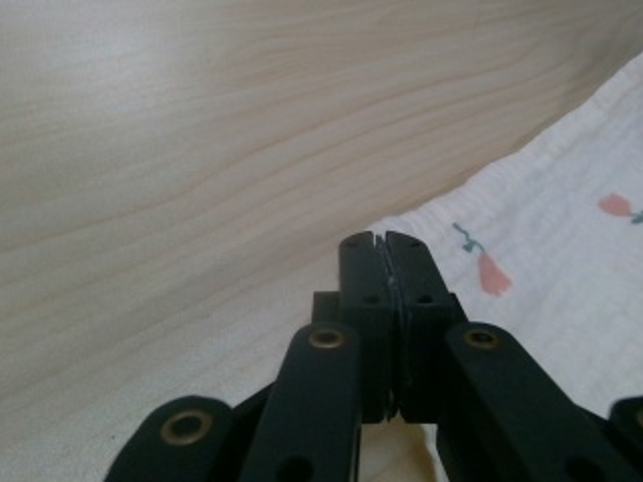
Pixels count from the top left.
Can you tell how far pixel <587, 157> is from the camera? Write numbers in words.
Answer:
two hundred seventeen millimetres
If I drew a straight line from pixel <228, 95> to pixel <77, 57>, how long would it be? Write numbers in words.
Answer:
fifty-seven millimetres
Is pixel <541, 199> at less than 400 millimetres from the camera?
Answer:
yes
